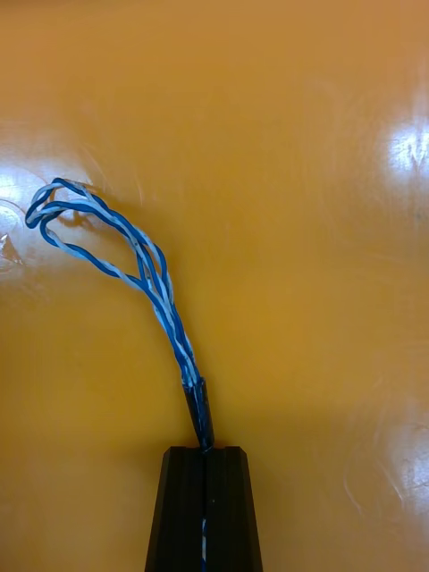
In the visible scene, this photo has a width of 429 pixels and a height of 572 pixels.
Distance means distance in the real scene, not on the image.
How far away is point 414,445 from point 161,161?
0.343ft

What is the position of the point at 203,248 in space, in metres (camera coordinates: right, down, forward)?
(-0.001, -0.009, 0.091)

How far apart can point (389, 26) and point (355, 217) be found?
0.142ft

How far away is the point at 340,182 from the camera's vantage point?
0.284 feet

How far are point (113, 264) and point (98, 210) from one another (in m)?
0.014

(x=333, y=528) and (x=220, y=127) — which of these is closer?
(x=220, y=127)

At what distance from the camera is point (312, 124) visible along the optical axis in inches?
3.32

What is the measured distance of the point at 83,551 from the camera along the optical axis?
0.363ft

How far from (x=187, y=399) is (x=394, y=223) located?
71mm

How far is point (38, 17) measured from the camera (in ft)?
0.267

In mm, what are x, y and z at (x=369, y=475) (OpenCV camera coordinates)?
(48, 55, 102)

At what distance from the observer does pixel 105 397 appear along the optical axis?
10.0 centimetres

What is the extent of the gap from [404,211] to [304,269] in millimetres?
28

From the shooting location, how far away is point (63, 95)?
85mm

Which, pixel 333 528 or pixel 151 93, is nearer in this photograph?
pixel 151 93

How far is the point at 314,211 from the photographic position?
0.088 m

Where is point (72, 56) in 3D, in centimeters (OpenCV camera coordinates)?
(-3.2, -5.4, 8.3)

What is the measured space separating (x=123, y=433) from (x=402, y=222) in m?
0.095

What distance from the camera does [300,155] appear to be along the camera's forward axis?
86 millimetres

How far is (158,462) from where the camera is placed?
10.3 centimetres
